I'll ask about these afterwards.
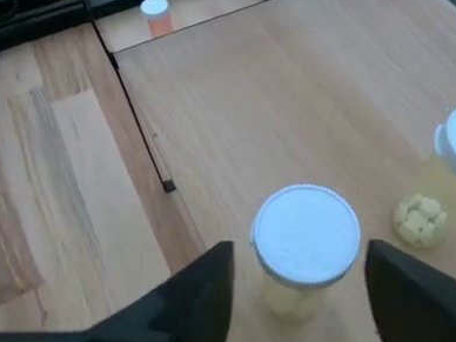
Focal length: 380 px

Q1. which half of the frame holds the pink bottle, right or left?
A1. left

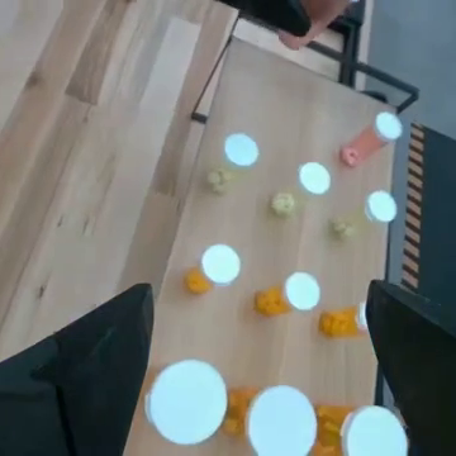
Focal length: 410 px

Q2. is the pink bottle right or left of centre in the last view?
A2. right

